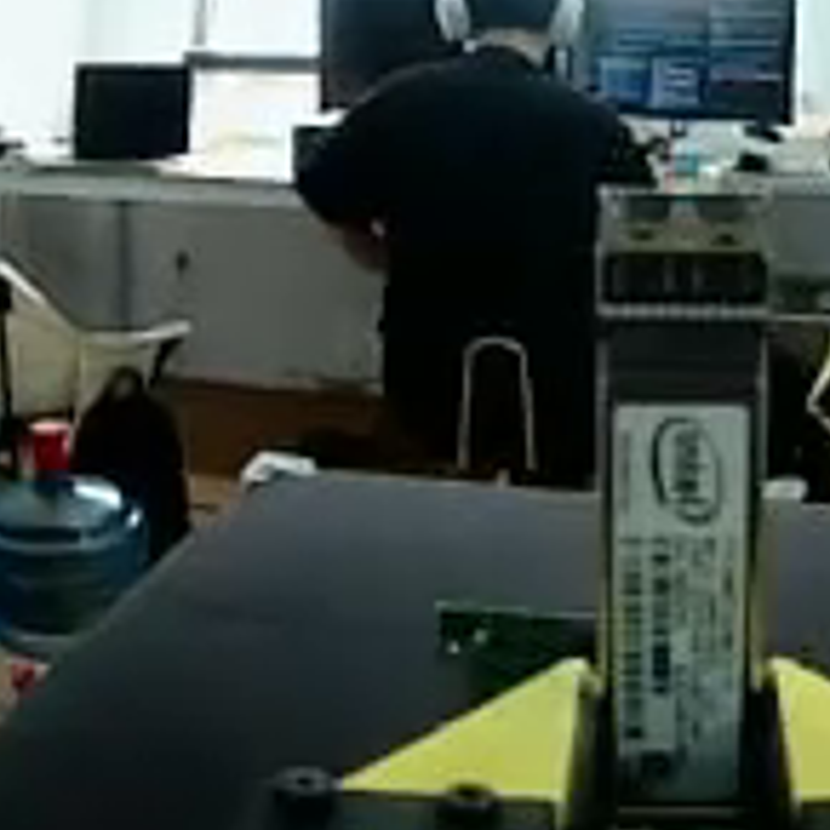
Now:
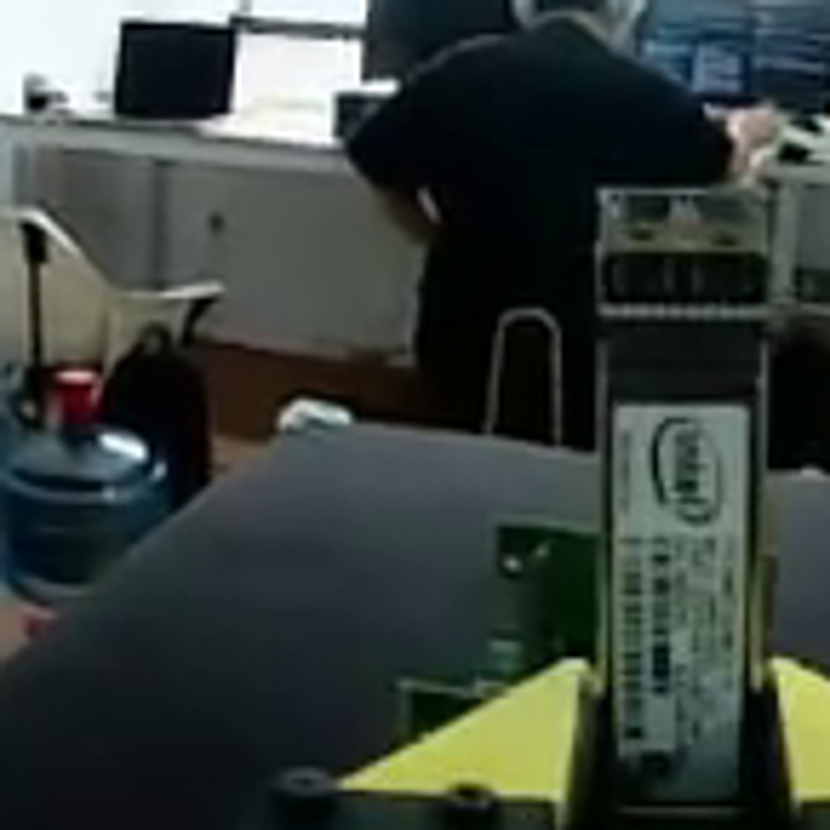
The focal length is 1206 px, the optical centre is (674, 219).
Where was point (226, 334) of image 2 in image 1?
[195, 373]
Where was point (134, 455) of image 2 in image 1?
[110, 502]
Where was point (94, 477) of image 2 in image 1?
[71, 527]
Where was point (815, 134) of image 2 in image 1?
[774, 142]
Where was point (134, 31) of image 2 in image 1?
[89, 75]
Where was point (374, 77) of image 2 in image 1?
[329, 108]
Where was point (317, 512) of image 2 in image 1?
[296, 553]
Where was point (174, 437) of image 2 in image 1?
[149, 484]
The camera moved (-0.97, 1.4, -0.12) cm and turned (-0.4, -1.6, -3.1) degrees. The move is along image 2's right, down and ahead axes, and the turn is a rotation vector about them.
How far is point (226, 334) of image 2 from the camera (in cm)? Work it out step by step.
Match in image 1: (195, 373)
Lens distortion: too large to triangulate
Estimated depth ≈ 330.4 cm
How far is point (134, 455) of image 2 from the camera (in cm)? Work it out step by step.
Match in image 1: (110, 502)
Lens distortion: too large to triangulate
Estimated depth ≈ 153.2 cm
